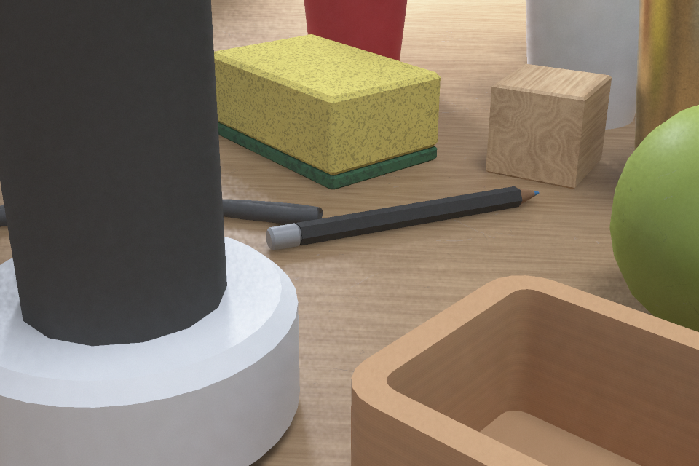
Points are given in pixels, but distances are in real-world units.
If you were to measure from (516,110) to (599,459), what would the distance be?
0.631 feet

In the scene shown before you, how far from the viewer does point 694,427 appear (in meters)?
0.211

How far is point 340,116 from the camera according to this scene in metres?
0.374

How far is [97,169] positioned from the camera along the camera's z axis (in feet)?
0.637

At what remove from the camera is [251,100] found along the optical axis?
1.360ft

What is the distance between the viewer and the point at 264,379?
8.58 inches

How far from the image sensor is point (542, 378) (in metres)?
0.236

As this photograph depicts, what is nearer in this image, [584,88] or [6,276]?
[6,276]

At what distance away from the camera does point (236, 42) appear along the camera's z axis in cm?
61.3

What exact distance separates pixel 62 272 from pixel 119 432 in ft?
0.120

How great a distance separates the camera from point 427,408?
184mm

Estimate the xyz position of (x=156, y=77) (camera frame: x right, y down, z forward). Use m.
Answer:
(-0.039, -0.032, 0.192)

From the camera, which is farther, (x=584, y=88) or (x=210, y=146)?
(x=584, y=88)

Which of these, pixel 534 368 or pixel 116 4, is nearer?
pixel 116 4

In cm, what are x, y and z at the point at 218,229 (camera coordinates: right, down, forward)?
(-3.1, -0.1, 22.4)

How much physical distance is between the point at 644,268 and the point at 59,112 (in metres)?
0.160

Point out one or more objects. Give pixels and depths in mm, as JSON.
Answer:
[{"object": "pencil", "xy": [395, 217], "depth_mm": 347}]

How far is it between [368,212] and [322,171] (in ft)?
0.161
